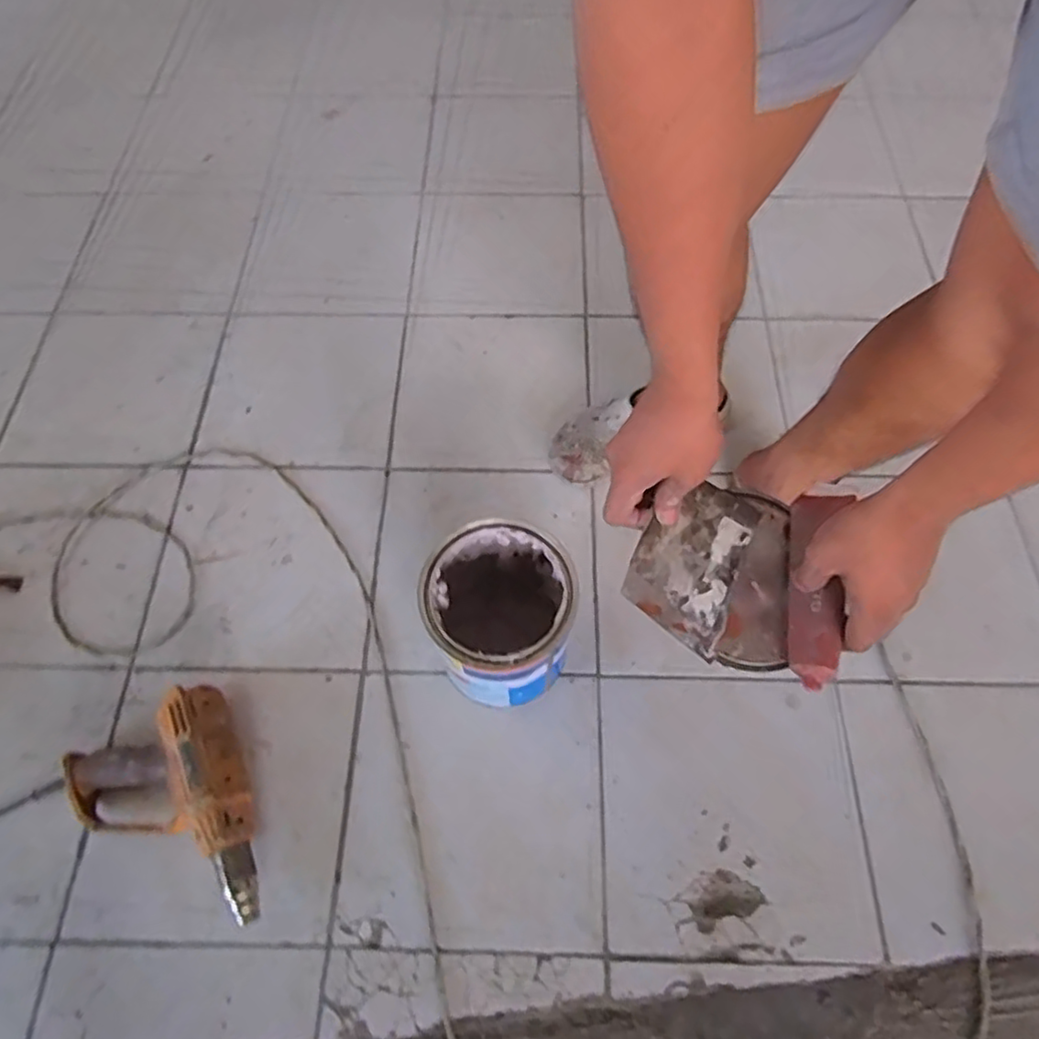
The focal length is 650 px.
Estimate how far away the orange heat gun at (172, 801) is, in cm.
74.5
